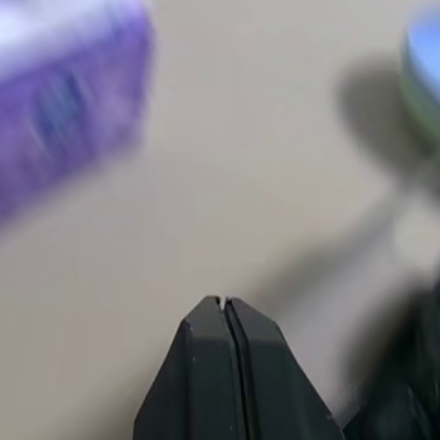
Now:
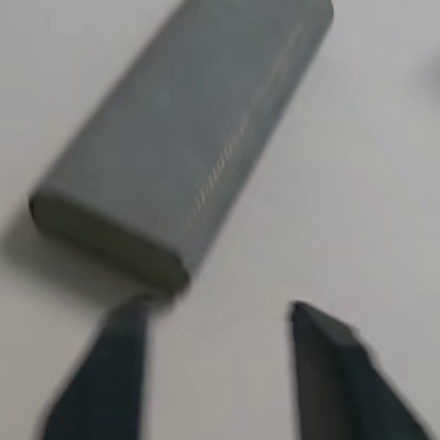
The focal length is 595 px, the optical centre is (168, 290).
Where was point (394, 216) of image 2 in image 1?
out of view
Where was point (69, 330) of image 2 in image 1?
out of view
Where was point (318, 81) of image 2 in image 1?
out of view
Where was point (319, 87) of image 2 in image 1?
out of view
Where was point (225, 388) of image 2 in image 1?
out of view
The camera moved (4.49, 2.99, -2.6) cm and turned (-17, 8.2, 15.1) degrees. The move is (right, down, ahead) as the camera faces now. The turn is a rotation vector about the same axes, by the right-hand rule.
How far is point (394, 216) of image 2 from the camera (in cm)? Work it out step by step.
Match in image 1: out of view, so can't triangulate
Depth by eye ~ 23.7 cm
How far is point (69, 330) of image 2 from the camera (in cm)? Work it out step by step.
Match in image 1: out of view, so can't triangulate
Depth by eye ~ 19.6 cm
